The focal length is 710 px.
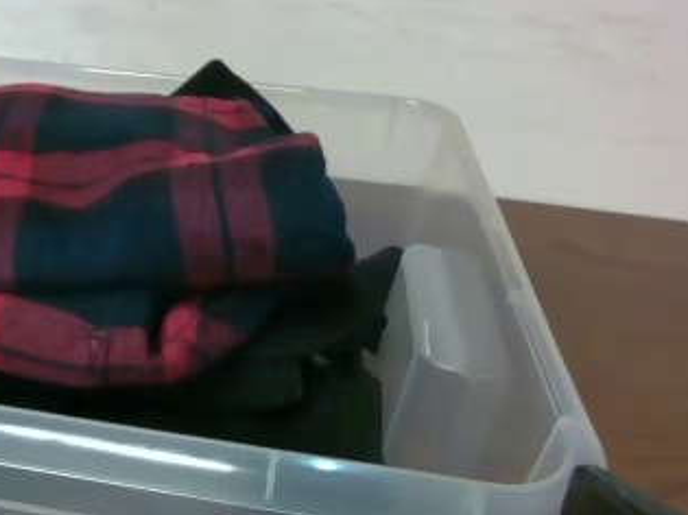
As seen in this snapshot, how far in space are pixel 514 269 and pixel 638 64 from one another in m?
0.40

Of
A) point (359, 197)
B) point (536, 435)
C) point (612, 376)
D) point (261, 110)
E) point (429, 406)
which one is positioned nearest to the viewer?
point (536, 435)

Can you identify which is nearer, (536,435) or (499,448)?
(536,435)

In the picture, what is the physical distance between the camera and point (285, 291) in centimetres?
23.6

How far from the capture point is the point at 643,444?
38.5cm

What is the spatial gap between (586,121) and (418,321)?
391 millimetres

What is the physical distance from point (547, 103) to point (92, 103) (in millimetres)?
409

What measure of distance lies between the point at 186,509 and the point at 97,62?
0.49 m

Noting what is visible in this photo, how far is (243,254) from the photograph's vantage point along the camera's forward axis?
8.54 inches

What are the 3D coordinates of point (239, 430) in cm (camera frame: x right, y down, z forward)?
(-3.8, 6.2, 25.0)

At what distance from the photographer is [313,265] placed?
0.23 metres

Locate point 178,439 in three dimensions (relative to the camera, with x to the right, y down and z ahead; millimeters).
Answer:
(-37, 41, 154)

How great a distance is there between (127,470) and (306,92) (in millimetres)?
264

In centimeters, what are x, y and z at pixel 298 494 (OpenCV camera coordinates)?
(-1.0, 5.0, 15.1)

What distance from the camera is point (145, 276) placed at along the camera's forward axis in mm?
209

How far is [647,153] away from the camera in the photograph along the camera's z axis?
0.61m

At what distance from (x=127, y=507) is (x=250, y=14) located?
462 millimetres

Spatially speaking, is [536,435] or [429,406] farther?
[429,406]

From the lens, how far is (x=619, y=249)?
0.58m

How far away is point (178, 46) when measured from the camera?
56.2 cm

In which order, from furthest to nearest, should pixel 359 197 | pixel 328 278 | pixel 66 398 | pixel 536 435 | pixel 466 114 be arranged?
pixel 466 114 > pixel 359 197 > pixel 328 278 > pixel 66 398 > pixel 536 435

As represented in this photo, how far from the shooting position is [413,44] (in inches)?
22.25
